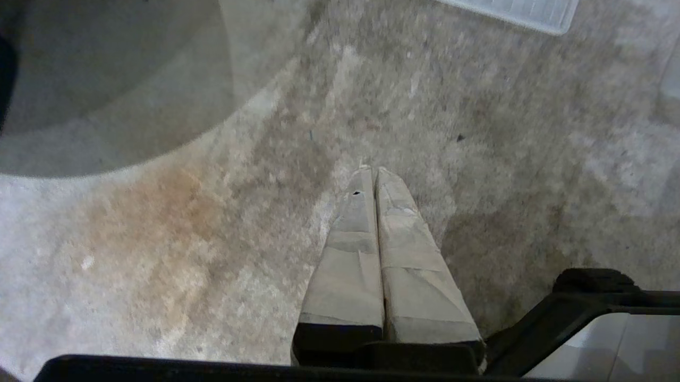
Work out how far point (x=269, y=254) is from the camera's viewpoint. Give it in millimetres. Digits only.
Answer:
576
Point (x=269, y=254) from point (x=123, y=291), distance? Give it in millimetres. Digits only.
Answer:
265
Please tell me the depth of point (x=398, y=77) as seen from the camera. Give it in millimetres. Digits only.
Answer:
571
Depth reading at point (x=147, y=251)? Give it in millimetres. Digits only.
Answer:
590
How far off is point (x=123, y=291) from whoever took this picture? Give it in millimetres. Digits only.
Answer:
592
